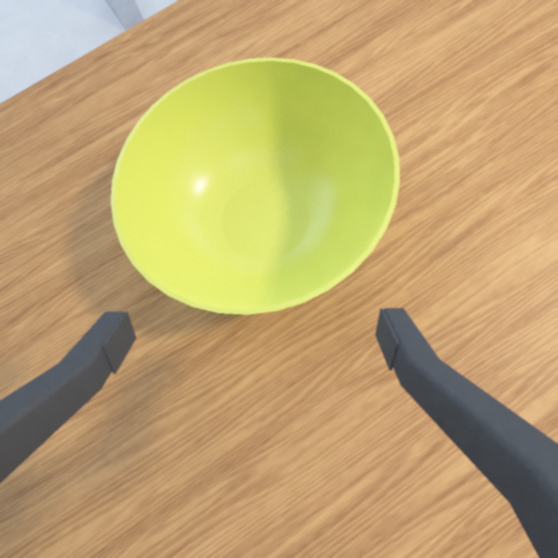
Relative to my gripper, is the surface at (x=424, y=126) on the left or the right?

right

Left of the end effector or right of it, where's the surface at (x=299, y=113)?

right

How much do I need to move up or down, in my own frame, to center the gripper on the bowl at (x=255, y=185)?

0.3 centimeters up

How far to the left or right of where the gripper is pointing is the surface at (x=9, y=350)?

22.9 centimeters left

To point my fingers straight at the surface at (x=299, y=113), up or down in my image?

up

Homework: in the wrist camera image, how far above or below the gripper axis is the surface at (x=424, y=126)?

5.0 centimeters up

